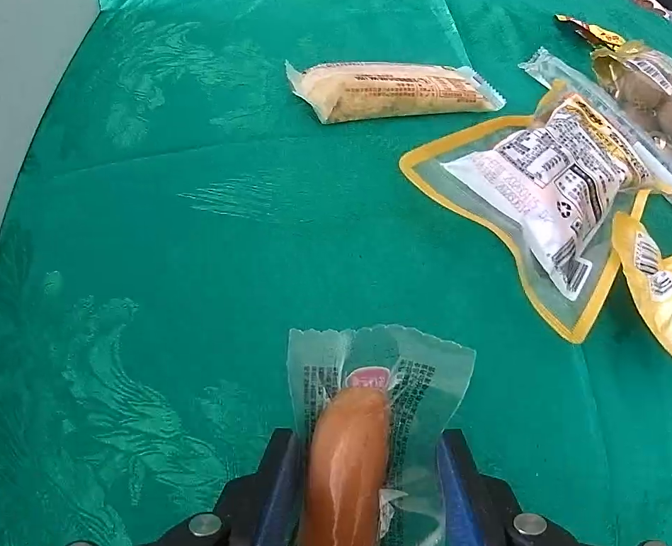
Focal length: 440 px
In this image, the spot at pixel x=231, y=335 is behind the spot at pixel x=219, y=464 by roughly 0.02 m.
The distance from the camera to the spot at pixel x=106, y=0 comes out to 0.26 m.
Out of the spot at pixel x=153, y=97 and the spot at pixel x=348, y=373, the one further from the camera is the spot at pixel x=153, y=97.
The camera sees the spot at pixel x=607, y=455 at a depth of 0.13 m.
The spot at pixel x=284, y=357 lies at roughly 0.14 m from the camera.
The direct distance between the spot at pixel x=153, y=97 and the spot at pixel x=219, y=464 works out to 0.18 m.
